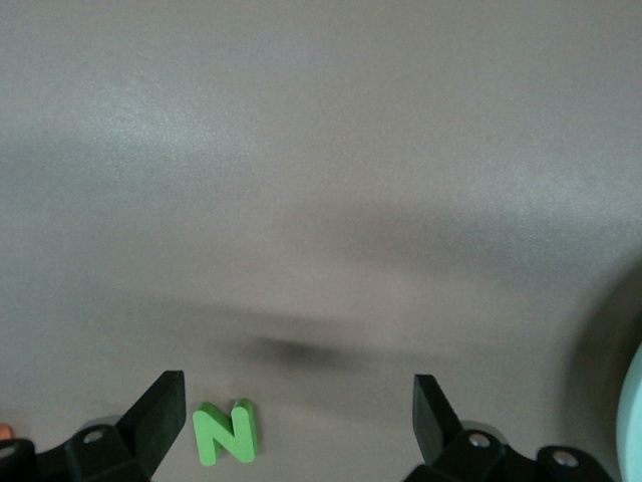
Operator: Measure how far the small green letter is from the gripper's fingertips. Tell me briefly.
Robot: roughly 6.7 cm
